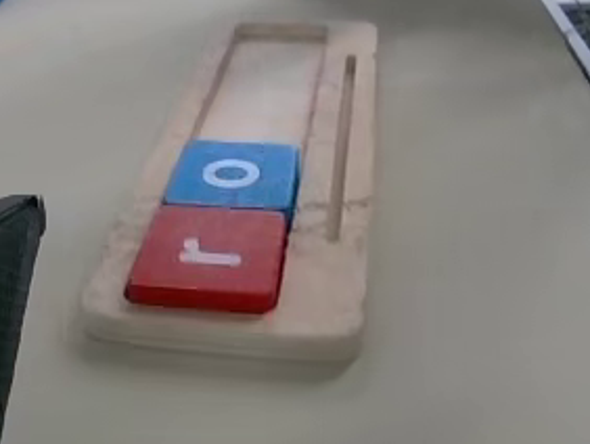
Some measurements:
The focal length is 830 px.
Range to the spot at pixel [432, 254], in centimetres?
20cm

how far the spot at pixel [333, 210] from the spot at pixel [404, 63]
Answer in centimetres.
10cm

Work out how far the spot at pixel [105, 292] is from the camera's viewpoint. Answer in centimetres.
18cm

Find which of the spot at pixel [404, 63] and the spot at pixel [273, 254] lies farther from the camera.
the spot at pixel [404, 63]

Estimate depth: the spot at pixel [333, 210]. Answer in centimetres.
20cm

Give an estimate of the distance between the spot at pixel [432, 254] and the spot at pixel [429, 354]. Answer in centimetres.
3cm

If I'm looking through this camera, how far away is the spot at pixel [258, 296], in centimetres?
17cm

